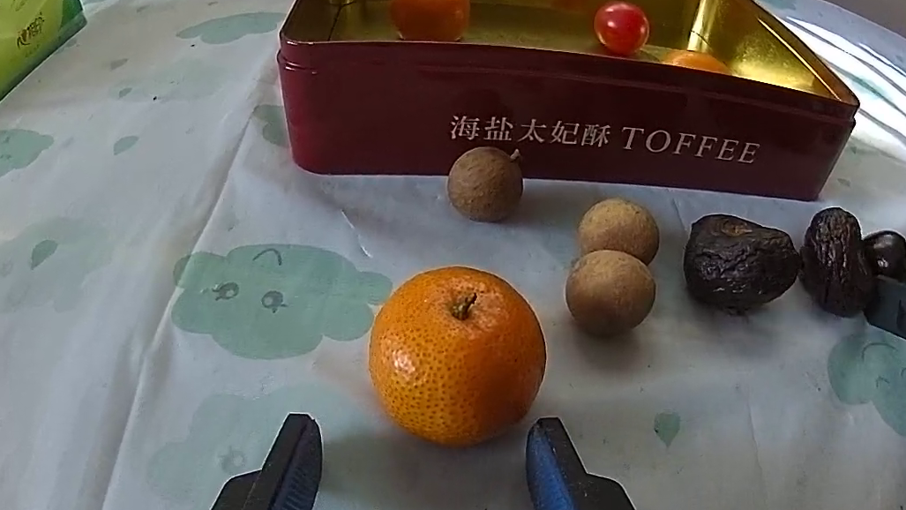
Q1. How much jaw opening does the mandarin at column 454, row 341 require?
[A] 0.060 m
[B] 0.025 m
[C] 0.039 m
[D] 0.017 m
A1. C

